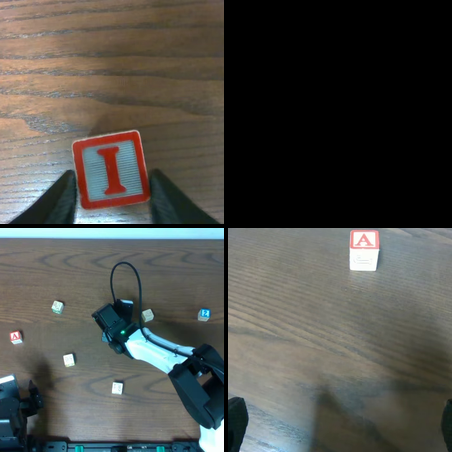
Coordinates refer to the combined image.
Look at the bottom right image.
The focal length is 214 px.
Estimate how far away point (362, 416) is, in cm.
17.1
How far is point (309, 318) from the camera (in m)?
0.214
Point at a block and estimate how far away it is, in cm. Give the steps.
Pixel: (364, 250)
Edge pixels: (364, 230), (364, 271)
Span in pixels = 271 - 230 = 41 px
Real span: about 4.2 cm
Depth = focal length * real span / span in pixels = 214 * 4.2 / 41 = 21.9 cm
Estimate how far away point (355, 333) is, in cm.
20.5
